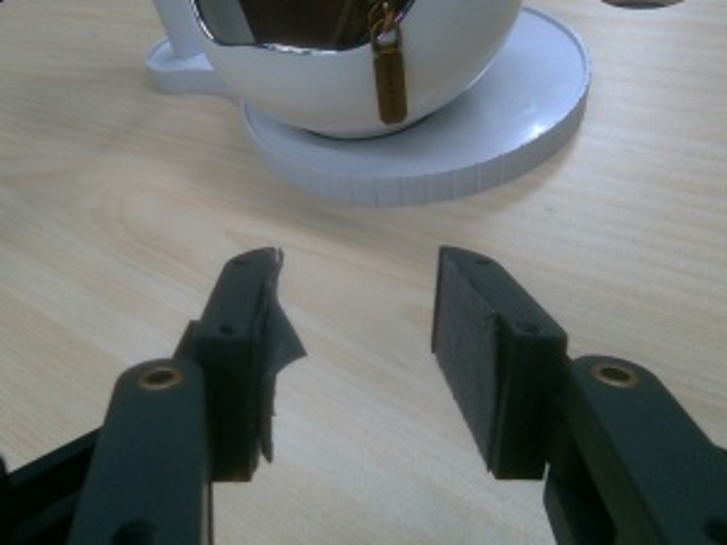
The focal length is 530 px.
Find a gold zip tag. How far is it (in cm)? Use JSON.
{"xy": [386, 39], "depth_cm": 16.6}
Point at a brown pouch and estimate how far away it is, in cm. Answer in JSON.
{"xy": [304, 1], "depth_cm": 17.8}
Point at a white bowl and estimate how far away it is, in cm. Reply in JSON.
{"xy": [304, 85], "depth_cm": 18.6}
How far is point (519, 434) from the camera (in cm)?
7.6
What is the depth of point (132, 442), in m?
0.057
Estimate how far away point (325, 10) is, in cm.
16.9
